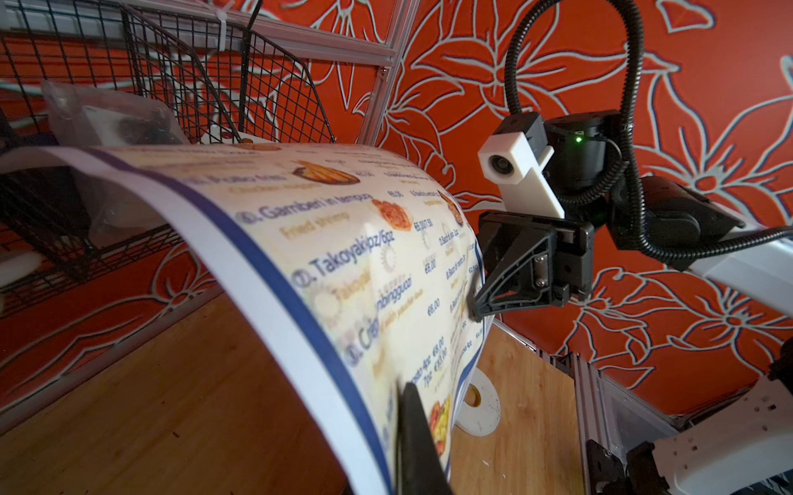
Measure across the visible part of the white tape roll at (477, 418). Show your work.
Actual size ~ 10.3 cm
Edges: (472, 435), (491, 383)
Apparent size = sqrt((491 - 472)**2 + (435 - 383)**2) = 55 px
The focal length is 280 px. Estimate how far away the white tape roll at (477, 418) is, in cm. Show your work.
Distance = focal length * actual size / apparent size = 280 * 10.3 / 55 = 52.4 cm
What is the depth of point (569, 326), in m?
0.715
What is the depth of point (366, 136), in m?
0.708
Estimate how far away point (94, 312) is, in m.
0.351
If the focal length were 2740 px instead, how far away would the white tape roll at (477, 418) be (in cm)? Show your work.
Distance = focal length * actual size / apparent size = 2740 * 10.3 / 55 = 513.1 cm
